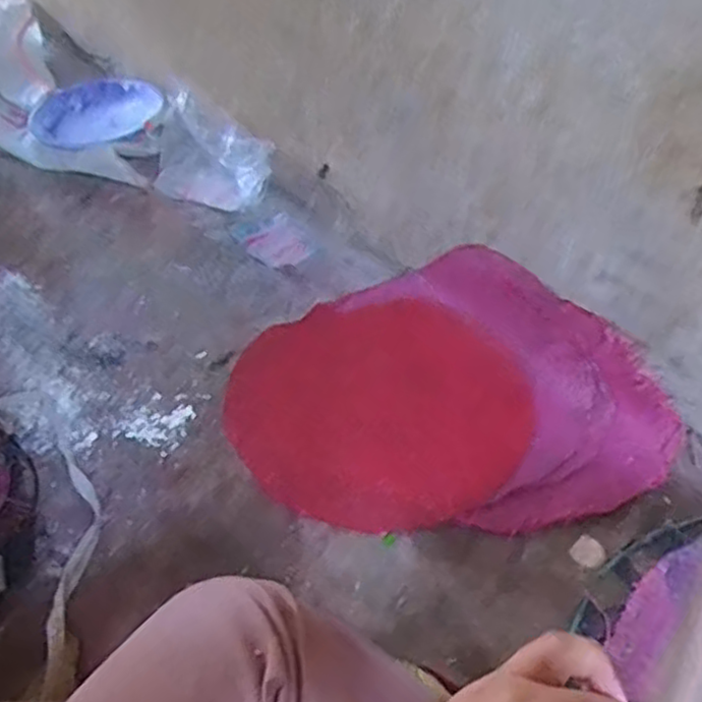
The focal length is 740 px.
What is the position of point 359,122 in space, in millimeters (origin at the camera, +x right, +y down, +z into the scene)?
(11, -295, 952)

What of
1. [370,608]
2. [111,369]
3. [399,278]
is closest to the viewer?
[370,608]

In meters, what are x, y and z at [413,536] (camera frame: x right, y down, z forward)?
(0.064, 0.188, 0.748)

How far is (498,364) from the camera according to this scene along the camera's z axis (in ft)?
2.996

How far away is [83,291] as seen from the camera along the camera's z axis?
3.306 feet

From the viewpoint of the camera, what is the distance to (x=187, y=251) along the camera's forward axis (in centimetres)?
108.6

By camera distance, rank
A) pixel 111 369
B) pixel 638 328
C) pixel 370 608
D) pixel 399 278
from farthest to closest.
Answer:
pixel 399 278
pixel 111 369
pixel 638 328
pixel 370 608

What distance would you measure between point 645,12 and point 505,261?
1.021 ft

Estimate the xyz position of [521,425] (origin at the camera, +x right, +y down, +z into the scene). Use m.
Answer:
(0.198, 0.087, 0.857)

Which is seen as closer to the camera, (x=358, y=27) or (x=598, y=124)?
(x=598, y=124)

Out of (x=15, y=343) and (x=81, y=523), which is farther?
(x=15, y=343)

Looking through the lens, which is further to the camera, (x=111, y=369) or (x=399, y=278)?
(x=399, y=278)

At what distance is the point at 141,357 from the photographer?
2.998 ft

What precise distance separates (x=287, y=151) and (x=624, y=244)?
531 mm

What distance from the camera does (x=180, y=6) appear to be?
1.097 metres

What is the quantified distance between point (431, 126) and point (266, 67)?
1.092ft

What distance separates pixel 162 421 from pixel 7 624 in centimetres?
25.8

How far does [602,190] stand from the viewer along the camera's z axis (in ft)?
2.433

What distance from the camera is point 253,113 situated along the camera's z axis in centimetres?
111.7

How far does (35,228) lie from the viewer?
1.090 meters

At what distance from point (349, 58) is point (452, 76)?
14.5 centimetres

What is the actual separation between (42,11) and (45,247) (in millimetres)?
664

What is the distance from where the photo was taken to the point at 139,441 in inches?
32.49
